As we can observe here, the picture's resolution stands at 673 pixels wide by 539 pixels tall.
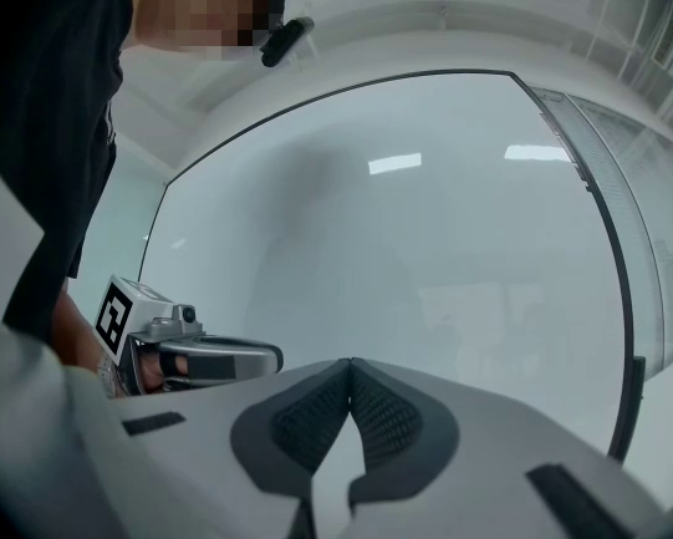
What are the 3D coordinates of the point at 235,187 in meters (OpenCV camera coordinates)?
(-0.225, -0.180, 0.373)

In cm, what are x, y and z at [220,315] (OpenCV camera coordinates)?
(-20.8, 8.3, 30.8)

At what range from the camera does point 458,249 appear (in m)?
0.187

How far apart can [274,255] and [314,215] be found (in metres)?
0.087

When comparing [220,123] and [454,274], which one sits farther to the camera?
[220,123]

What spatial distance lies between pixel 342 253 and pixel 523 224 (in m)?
0.233

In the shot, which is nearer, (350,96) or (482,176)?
(482,176)

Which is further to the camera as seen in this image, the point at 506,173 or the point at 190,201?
the point at 190,201

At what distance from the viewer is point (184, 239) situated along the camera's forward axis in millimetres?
420

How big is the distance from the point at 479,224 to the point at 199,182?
2.220ft

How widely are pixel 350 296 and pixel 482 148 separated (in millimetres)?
280

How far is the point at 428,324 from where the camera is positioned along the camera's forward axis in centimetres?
18.6

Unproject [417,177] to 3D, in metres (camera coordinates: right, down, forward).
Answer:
(0.107, -0.124, 0.223)

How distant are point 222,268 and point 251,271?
85 mm

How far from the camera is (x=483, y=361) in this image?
0.158 metres

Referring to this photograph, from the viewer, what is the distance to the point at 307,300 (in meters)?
0.247

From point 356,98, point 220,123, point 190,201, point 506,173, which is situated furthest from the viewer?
point 220,123

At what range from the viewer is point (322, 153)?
0.296 m

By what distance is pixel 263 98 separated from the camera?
1.205 meters

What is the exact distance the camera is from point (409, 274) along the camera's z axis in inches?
8.03

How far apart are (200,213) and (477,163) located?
0.576m

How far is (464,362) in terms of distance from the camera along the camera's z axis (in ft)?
0.540

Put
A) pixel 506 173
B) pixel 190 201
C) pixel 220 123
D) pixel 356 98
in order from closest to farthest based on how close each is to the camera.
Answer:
1. pixel 506 173
2. pixel 356 98
3. pixel 190 201
4. pixel 220 123
